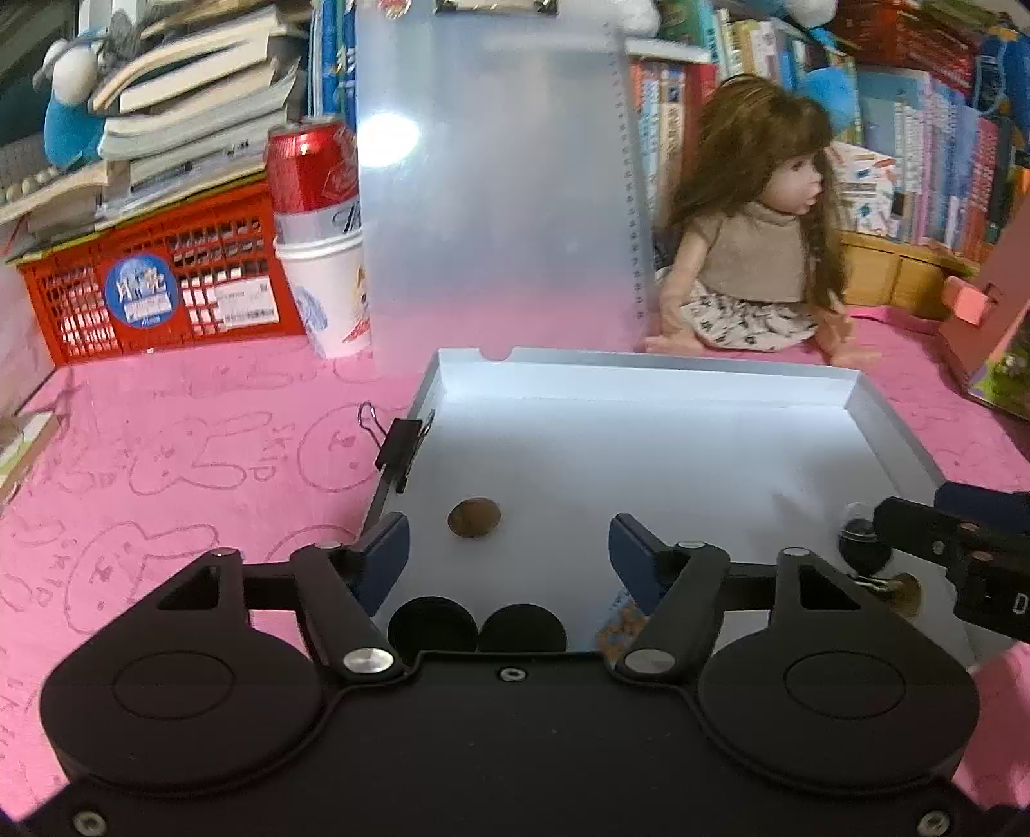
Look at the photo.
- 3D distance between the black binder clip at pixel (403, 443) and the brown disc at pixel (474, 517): 0.05 m
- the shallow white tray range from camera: 0.24 m
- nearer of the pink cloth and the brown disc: The brown disc
